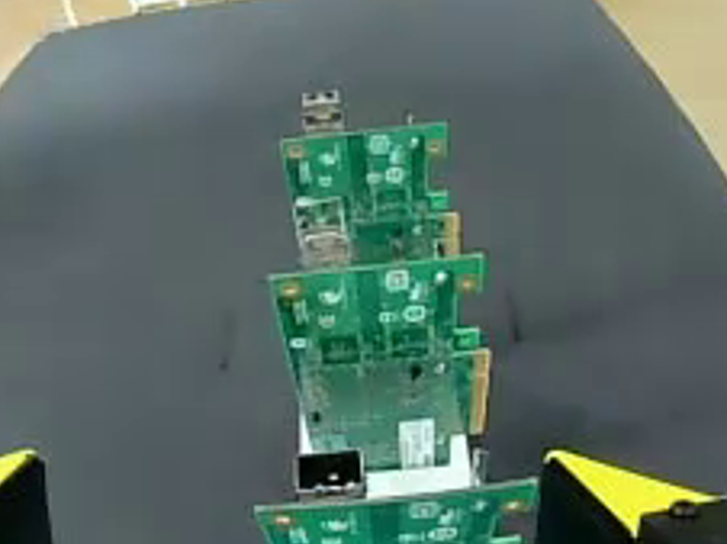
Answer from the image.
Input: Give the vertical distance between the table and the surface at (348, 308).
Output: 0.130 metres.
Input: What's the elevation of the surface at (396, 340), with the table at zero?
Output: 0.113 metres.
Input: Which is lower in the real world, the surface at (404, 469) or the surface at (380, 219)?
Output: The surface at (404, 469).
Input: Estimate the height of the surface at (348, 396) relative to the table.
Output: 0.085 metres.
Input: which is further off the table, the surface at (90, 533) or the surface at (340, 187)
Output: The surface at (340, 187).
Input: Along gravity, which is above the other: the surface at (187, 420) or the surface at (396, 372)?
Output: The surface at (396, 372).
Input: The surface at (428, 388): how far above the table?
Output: 0.084 metres.
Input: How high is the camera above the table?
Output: 0.284 metres.
